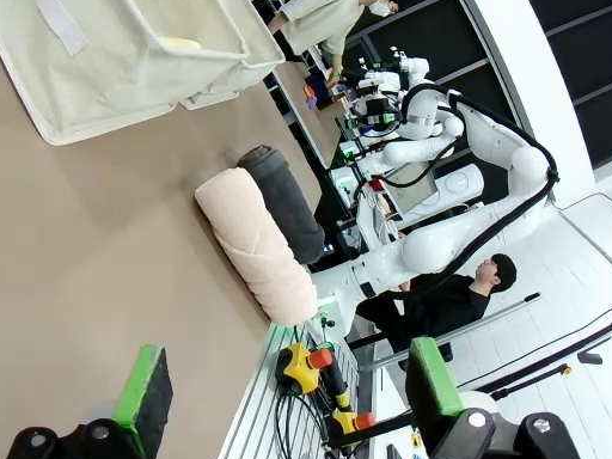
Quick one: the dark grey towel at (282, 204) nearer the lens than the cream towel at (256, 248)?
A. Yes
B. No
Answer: B. No
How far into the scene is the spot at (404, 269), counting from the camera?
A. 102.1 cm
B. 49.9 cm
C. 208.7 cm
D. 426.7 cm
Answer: A. 102.1 cm
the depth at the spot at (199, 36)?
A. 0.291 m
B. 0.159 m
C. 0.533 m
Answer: C. 0.533 m
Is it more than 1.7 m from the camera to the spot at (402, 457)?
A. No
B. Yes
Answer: A. No
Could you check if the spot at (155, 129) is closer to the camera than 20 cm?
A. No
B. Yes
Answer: A. No
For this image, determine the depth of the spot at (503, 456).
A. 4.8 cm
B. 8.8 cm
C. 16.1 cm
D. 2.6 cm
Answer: B. 8.8 cm
